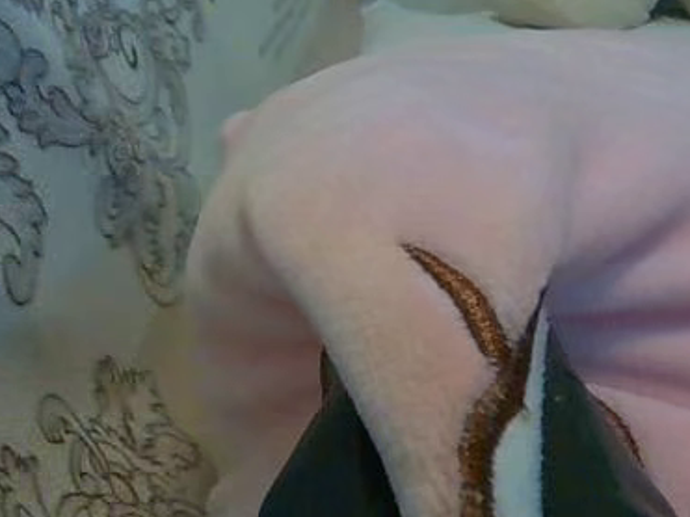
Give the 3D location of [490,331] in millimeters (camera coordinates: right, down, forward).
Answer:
(13, 6, 65)

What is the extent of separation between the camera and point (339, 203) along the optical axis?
78 millimetres

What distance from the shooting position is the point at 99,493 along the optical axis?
0.27 m

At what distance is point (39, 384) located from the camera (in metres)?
0.26

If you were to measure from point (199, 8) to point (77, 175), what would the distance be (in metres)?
0.21

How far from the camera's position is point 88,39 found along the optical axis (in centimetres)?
33.3

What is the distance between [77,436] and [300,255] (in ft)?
0.73

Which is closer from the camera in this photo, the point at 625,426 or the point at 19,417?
the point at 625,426

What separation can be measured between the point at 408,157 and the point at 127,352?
25.6cm

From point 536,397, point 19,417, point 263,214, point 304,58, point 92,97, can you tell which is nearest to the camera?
point 536,397

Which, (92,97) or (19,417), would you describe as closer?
(19,417)

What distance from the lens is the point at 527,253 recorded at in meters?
0.07

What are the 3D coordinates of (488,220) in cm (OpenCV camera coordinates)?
(1.5, -0.4, 7.6)

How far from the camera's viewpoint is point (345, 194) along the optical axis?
0.08 metres

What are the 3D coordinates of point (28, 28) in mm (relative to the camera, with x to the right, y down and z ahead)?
(-118, -86, 290)

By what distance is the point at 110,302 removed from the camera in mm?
315

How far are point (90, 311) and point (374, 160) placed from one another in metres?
0.24

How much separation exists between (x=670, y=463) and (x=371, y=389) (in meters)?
0.05

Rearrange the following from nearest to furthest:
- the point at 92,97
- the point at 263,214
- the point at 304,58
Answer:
the point at 263,214 < the point at 92,97 < the point at 304,58

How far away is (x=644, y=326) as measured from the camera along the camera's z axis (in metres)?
0.10

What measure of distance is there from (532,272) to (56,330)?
0.23 meters

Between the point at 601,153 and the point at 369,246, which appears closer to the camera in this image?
the point at 369,246

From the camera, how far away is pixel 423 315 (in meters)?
0.07
